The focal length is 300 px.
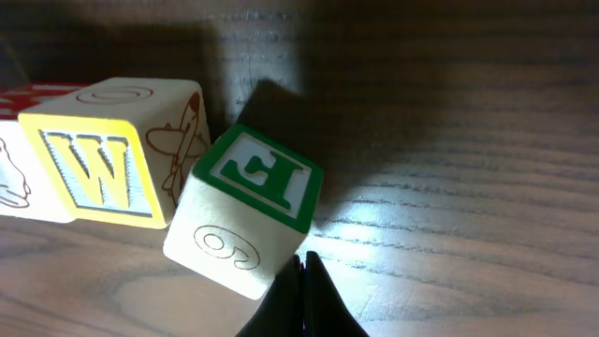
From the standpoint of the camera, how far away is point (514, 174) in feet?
0.26

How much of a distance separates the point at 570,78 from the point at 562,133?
14 millimetres

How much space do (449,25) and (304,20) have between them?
0.106 feet

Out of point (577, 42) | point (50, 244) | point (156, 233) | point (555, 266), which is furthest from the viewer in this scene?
point (50, 244)

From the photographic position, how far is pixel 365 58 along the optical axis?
0.07 m

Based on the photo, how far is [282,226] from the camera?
69mm

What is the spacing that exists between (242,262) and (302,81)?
0.05 m

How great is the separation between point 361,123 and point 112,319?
0.583 feet

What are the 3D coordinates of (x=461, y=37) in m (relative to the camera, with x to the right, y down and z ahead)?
(0.037, -0.029, 0.067)

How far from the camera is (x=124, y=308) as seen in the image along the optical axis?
0.523 ft

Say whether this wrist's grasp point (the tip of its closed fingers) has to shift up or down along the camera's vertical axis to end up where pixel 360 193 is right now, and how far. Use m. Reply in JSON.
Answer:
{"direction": "up", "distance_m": 0.027}

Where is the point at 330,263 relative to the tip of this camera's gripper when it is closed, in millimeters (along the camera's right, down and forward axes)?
(13, 1, 17)

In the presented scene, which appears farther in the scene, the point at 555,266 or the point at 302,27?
the point at 555,266

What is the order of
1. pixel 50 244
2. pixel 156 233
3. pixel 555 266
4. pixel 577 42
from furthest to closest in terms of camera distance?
pixel 50 244 > pixel 156 233 > pixel 555 266 > pixel 577 42

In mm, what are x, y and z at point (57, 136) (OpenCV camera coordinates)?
(-53, -7, 67)

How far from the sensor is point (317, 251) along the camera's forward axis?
0.360 feet

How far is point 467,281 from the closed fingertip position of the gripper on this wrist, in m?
0.06

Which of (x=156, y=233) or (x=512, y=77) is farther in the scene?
(x=156, y=233)

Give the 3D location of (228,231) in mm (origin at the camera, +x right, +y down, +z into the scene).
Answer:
(-16, 15, 72)

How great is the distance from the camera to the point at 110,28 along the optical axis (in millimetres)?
82

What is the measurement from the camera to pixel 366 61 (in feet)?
0.24

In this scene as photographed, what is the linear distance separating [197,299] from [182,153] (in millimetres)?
91

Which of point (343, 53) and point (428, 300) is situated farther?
point (428, 300)

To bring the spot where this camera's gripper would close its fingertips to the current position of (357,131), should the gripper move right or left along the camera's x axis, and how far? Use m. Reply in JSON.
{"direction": "right", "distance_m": 0.017}

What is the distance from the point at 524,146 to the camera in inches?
3.00

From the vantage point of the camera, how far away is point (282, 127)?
0.09 metres

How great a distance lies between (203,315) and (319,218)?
0.09 m
